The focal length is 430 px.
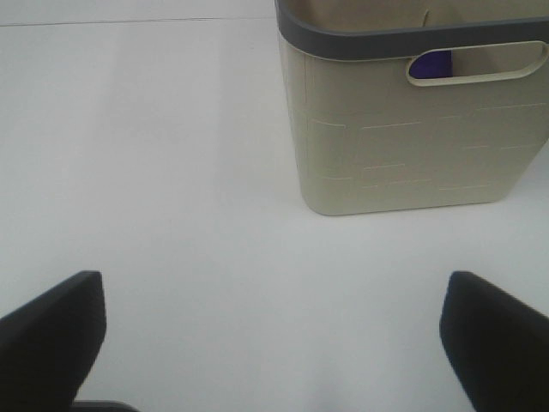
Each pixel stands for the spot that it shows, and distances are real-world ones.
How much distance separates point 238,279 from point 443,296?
7.34 inches

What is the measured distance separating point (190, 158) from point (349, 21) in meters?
0.317

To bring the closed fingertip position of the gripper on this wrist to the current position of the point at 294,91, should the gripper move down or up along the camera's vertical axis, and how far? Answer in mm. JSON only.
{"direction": "up", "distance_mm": 110}

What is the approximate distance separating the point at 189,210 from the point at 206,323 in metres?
0.127

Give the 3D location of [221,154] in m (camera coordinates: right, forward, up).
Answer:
(-0.063, 0.509, 0.044)

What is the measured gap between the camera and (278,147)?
515 millimetres

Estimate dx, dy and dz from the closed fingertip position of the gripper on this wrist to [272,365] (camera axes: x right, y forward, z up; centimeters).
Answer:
(-0.2, 23.2, -11.1)

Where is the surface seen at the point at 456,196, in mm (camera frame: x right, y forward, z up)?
(184, 436, -5)

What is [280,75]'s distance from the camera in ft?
1.987

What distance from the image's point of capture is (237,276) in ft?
1.325

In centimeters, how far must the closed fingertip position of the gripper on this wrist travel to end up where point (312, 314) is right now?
27.2

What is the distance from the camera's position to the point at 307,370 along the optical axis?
0.349m

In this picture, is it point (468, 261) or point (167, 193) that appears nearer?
point (468, 261)

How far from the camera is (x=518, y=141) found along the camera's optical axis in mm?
372

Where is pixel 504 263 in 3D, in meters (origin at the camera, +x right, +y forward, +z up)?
(0.217, 0.410, -0.068)

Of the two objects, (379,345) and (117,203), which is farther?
(117,203)

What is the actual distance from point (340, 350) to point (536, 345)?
0.963ft

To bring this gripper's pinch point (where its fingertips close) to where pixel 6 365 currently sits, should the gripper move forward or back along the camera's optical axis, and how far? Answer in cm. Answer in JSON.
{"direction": "back", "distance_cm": 4.2}

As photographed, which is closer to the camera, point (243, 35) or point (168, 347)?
point (168, 347)

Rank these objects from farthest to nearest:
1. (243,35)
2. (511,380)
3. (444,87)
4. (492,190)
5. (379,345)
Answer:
(243,35) > (492,190) > (379,345) > (444,87) > (511,380)

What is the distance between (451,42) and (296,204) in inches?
8.99

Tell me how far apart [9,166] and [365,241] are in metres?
0.410

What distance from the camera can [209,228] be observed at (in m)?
0.440

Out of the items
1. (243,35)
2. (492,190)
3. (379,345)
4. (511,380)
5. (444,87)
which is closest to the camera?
(511,380)

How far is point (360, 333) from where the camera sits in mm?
368

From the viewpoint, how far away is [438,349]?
0.358 meters

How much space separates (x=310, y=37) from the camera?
280 millimetres
